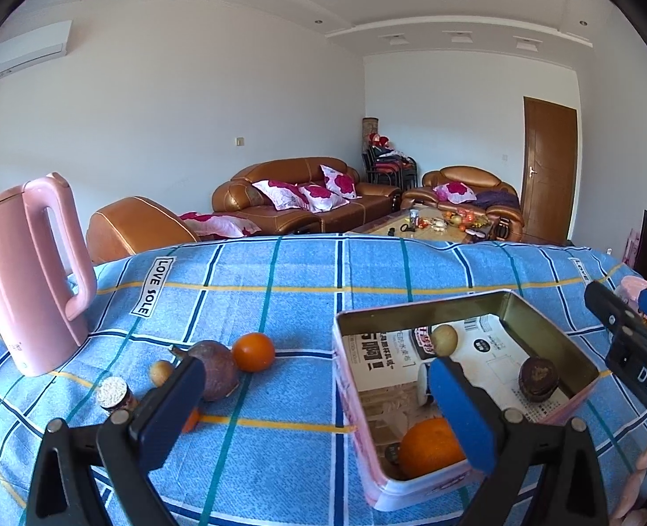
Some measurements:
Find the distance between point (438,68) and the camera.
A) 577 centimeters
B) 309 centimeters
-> B
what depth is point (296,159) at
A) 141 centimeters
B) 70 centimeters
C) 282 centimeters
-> C
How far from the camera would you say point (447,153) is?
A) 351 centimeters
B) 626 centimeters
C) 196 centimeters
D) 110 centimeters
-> A
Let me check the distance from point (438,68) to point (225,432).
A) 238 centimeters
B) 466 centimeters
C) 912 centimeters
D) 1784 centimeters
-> B
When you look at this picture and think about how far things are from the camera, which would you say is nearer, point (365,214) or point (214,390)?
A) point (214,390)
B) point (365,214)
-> A
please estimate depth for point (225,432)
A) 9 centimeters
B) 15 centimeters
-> B
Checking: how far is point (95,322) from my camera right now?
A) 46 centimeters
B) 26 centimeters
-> B
